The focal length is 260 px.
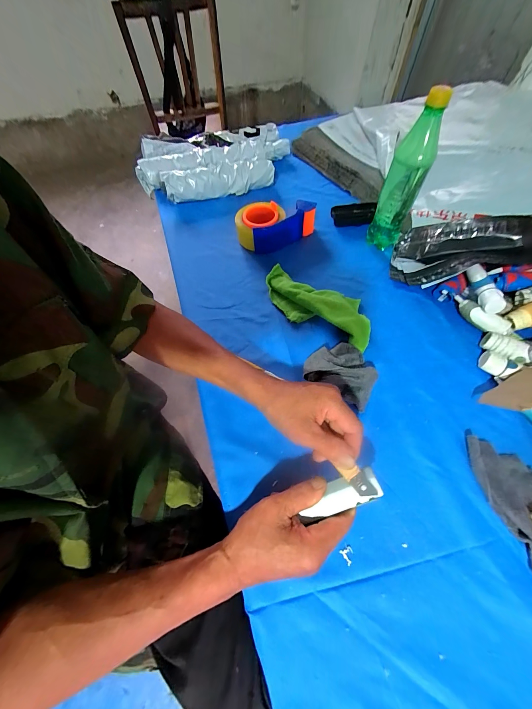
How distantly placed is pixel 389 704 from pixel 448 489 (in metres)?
0.211

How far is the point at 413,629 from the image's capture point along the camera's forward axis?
26.6 centimetres

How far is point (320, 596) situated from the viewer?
11.04 inches

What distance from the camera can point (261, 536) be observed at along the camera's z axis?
9.80 inches

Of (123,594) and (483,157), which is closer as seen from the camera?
(123,594)

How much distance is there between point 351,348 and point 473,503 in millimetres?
241

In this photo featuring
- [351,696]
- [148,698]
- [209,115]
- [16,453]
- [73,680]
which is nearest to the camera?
[16,453]

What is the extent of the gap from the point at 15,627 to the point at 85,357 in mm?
230

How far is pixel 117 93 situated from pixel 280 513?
260.3cm

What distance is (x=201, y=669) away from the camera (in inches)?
10.35

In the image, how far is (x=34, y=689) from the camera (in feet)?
0.635

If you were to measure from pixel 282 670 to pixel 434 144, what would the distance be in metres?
0.670

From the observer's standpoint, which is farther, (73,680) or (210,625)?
(210,625)

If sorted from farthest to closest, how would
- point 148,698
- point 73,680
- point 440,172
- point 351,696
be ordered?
point 440,172 > point 148,698 > point 351,696 > point 73,680

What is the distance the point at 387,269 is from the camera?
50.5 cm

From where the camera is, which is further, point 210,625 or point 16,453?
point 210,625

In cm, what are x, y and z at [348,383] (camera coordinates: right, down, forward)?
(11.8, 4.2, 37.0)

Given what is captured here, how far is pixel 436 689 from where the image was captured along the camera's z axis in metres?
0.245

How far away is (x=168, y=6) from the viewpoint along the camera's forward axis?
0.911 metres

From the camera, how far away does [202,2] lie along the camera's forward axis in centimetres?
90.0

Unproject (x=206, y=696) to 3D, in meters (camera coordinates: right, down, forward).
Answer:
(-0.059, 0.339, 0.257)

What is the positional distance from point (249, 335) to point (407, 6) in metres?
1.756

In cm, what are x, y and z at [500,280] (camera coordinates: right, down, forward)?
(39.8, -12.6, 43.9)
